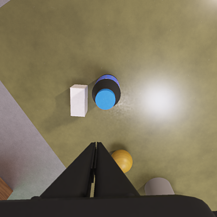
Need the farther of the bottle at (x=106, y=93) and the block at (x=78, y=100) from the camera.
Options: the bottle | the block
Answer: the block
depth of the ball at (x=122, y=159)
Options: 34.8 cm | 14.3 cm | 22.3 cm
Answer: 34.8 cm
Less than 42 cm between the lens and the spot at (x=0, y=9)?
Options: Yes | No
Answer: Yes
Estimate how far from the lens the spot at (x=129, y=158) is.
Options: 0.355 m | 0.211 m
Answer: 0.355 m
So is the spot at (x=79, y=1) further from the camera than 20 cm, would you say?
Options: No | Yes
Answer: Yes
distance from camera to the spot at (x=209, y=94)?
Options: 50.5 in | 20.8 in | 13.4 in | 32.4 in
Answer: 13.4 in
